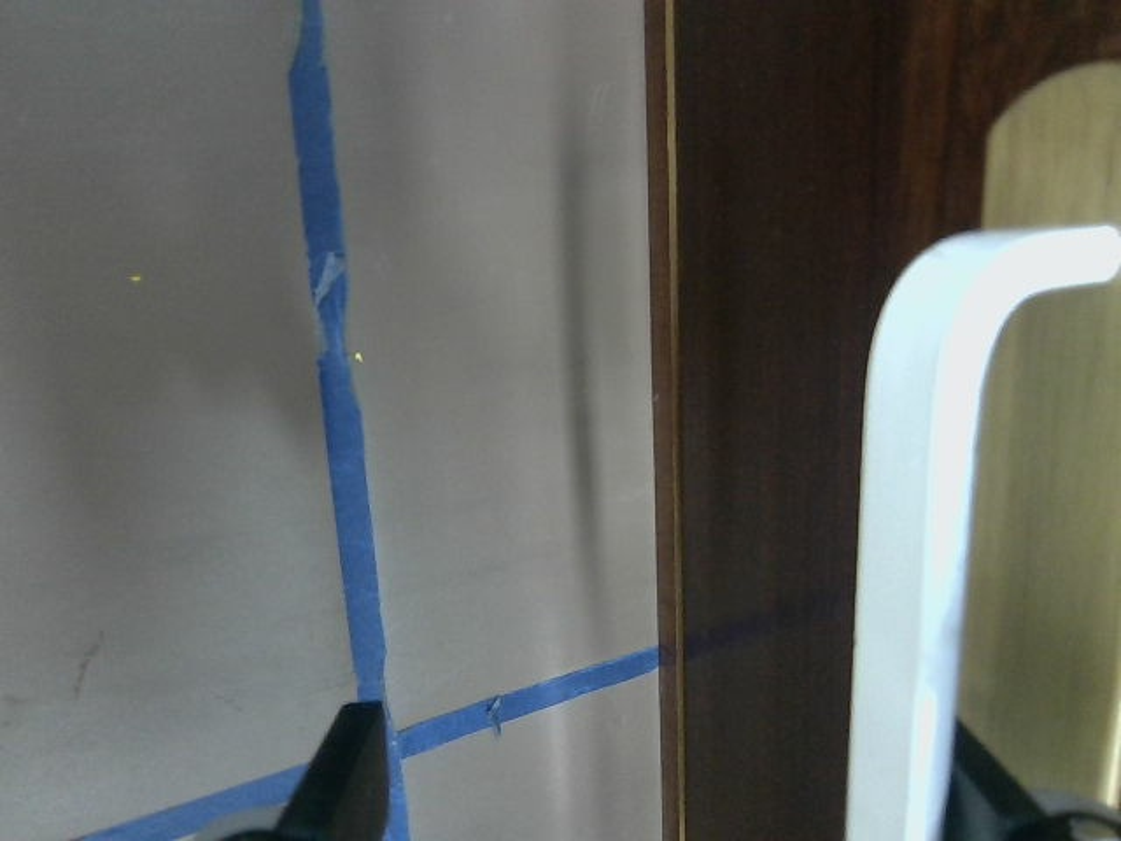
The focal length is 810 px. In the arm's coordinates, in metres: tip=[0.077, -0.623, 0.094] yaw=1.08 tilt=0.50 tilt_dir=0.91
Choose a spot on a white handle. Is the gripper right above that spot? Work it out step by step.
White handle: pixel (911, 528)
Spot straight below the gripper: (452, 558)
Gap right in the image ~ 0.025 m
Gap up in the image ~ 0.046 m
Image right, in the arm's axes = (cos(yaw), sin(yaw)) = (cos(1.08), sin(1.08)) = (0.471, 0.882)
Image up, in the arm's axes = (-sin(yaw), cos(yaw)) = (-0.882, 0.471)
Move = gap right * image right + gap up * image up = 0.025 * (0.471, 0.882) + 0.046 * (-0.882, 0.471) = (-0.029, 0.044) m
Goal = tip + move = (0.077, -0.623) + (-0.029, 0.044) = (0.048, -0.579) m
Length of the move = sqrt((-0.029)**2 + 0.044**2) = 0.053 m
Lined up (within 0.02 m)? 0.053 >= 0.02, so no
